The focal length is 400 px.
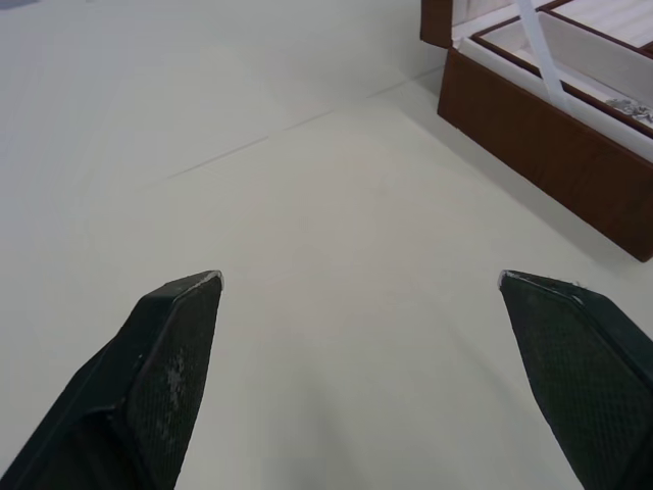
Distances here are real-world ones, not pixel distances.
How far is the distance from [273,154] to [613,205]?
0.216m

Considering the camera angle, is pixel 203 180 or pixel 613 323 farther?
pixel 203 180

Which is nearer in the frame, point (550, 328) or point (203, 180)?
point (550, 328)

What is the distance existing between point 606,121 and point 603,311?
18.3cm

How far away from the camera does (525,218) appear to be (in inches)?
9.59

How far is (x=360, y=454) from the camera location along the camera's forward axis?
0.518 feet

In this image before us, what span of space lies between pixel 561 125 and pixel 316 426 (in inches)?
8.08

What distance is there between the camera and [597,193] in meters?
0.223

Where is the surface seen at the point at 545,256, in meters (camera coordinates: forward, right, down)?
(0.225, 0.122, 0.008)

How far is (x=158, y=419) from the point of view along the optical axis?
63 millimetres

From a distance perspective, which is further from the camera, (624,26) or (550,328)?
(624,26)

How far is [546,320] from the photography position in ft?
0.265

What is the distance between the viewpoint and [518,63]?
241 millimetres

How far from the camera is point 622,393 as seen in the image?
0.198ft

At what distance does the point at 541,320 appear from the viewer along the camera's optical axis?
0.270ft

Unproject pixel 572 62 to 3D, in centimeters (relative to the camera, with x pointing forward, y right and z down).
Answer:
(26.8, 16.5, -12.1)

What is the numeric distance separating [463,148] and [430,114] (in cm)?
4.5

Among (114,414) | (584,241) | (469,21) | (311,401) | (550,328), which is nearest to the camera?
(114,414)

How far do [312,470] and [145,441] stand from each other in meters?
0.112

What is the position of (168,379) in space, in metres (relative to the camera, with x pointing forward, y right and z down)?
(0.067, -0.026, 0.023)

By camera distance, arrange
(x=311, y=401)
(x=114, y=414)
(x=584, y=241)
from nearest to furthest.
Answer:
(x=114, y=414), (x=311, y=401), (x=584, y=241)

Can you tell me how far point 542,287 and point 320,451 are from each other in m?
0.115

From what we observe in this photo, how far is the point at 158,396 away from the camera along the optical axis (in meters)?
0.063
